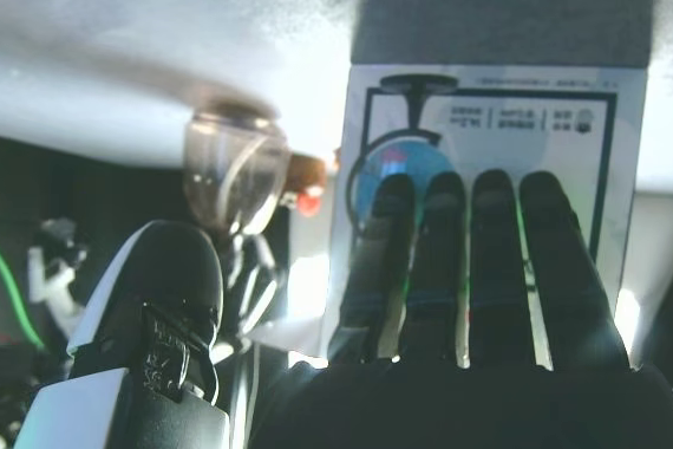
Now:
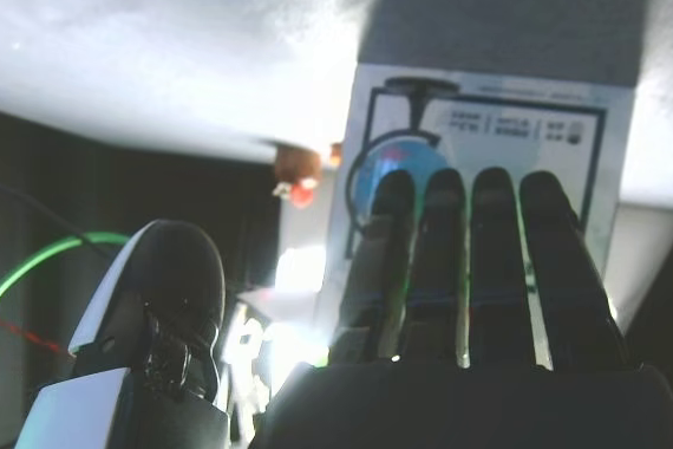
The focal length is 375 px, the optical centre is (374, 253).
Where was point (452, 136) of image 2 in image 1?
[454, 133]
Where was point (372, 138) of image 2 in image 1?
[370, 141]
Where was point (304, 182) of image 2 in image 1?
[310, 190]
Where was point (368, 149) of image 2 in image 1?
[367, 152]
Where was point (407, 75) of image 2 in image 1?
[403, 72]
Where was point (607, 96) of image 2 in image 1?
[616, 79]
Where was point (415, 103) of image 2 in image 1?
[412, 101]
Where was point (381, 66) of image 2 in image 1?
[376, 65]
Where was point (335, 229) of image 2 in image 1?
[338, 236]
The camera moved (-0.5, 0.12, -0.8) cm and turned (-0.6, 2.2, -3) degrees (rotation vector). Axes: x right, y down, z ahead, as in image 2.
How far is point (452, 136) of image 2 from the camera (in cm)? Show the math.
In image 1: (454, 133)
Lens distortion: small
Corrected for the turn = (454, 133) rotated by (0.6, -2.2, 3) degrees = (446, 134)
Parallax in x = 446 - 452 = -6 px, too small to triangulate
Depth by eye ≈ 19.4 cm
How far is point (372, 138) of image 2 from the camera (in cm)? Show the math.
In image 1: (370, 141)
Lens distortion: small
Corrected for the turn = (370, 141) rotated by (0.6, -2.2, 3) degrees = (362, 136)
Parallax in x = 362 - 372 = -10 px
Pixels from centre = 362 - 374 = -12 px
Depth = (focal length * move right - pixels from centre * move ahead) / parallax = (375 * (-0.5) - (-12) * (-0.8)) / (-10) = (-187.5 - 9.6) / (-10) = -197.1 / (-10) = 19.7 cm
